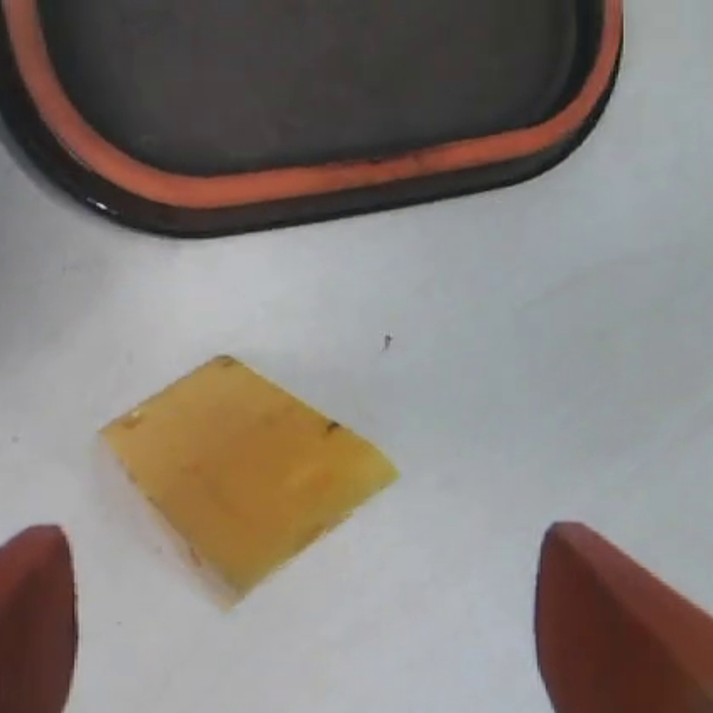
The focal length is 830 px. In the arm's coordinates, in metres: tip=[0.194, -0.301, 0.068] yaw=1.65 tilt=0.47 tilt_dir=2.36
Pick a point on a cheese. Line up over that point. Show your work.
Cheese: pixel (247, 478)
Going straight down, the gripper lands at: (292, 576)
Gap right in the picture ≈ -0.001 m
Gap up in the picture ≈ 0.011 m
Picture right, in the arm's axes = (cos(yaw), sin(yaw)) = (cos(1.65), sin(1.65)) = (-0.079, 0.997)
Picture up, in the arm's axes = (-sin(yaw), cos(yaw)) = (-0.997, -0.079)
Move = gap right × picture right + gap up × picture up = -0.001 × (-0.079, 0.997) + 0.011 × (-0.997, -0.079) = (-0.011, -0.002) m
Target = tip + move = (0.194, -0.301) + (-0.011, -0.002) = (0.183, -0.303) m
Length of the move = √((-0.011)² + (-0.002)²) = 0.011 m
Lined up before the move (within 0.02 m)? 0.011 < 0.02, so yes
